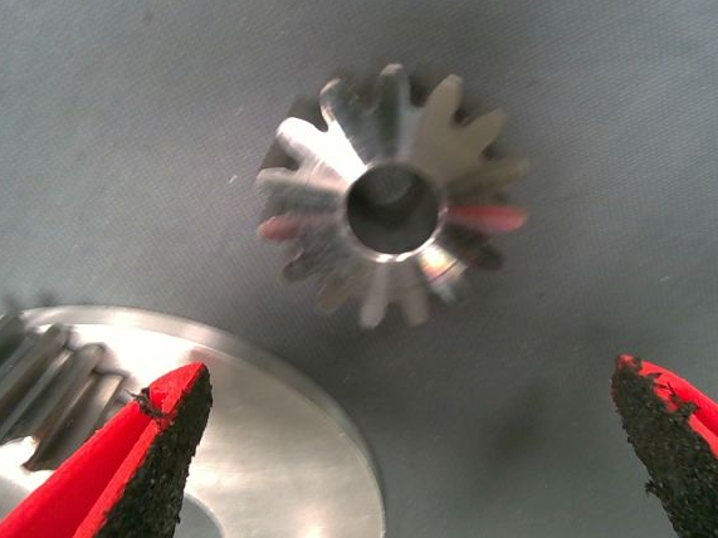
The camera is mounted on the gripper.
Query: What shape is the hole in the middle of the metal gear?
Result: Round
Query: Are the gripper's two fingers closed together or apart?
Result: The two fingers are apart, with a wide gap between them.
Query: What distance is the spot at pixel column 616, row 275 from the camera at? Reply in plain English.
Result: I'd say 11.1 cm.
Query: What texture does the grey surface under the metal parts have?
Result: It has a fine, woven-looking texture.
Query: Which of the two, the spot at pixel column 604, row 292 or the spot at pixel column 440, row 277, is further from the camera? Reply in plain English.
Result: That would be the spot at pixel column 604, row 292.
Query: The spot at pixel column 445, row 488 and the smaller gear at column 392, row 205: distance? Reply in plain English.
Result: Best guess: 9.3 cm.
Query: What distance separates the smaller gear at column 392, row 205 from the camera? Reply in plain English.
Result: It's about 8.8 cm away.
